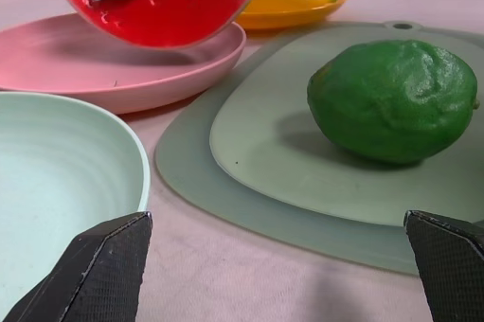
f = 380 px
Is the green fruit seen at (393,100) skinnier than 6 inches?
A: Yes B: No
A
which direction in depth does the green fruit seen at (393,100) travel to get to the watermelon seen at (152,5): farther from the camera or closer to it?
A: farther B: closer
A
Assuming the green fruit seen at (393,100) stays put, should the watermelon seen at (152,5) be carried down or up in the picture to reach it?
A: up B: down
B
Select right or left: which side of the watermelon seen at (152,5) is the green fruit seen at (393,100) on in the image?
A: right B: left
A
